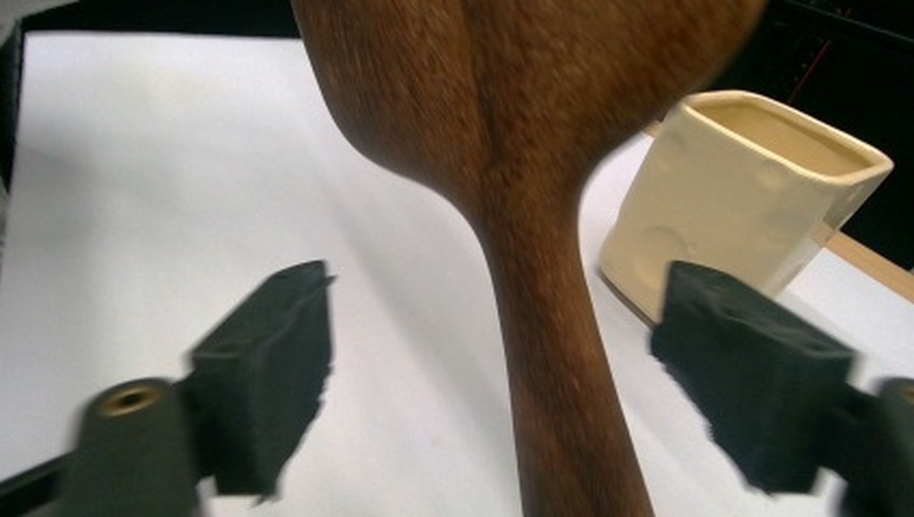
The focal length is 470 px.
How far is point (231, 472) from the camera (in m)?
0.066
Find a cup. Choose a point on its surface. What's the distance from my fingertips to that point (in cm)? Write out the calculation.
Where the fingertips would meet: at (493, 285), depth: about 11.2 cm
Cup: at (757, 177), depth: about 19.2 cm
Ahead = object depth - fingertip depth = 19.2 - 11.2 = 8.0 cm
Right of the fingertips: about 11.5 cm
Down from the fingertips: about -4.0 cm
Distance = sqrt(ahead^2 + right^2 + down^2) = sqrt(8.0^2 + 11.5^2 + (-4.0)^2) = 14.6 cm
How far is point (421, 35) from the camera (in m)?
0.082
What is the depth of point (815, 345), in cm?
6.6
